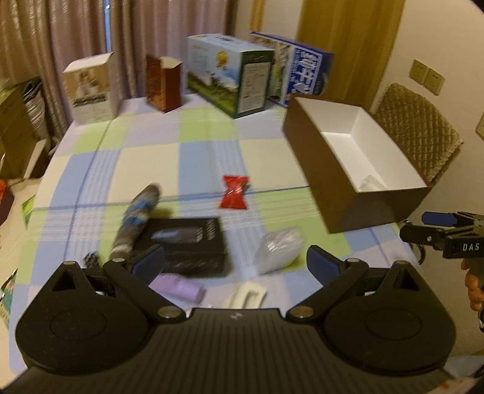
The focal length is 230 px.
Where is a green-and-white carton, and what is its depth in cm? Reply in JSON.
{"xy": [230, 75], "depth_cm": 53.7}
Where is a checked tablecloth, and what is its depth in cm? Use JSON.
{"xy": [145, 163], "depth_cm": 46.4}
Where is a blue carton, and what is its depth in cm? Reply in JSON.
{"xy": [305, 75], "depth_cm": 58.1}
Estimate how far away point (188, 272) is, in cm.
29.4
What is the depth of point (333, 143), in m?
0.59
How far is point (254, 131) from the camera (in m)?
0.58
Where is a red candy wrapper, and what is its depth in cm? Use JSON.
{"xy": [233, 192], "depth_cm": 40.4}
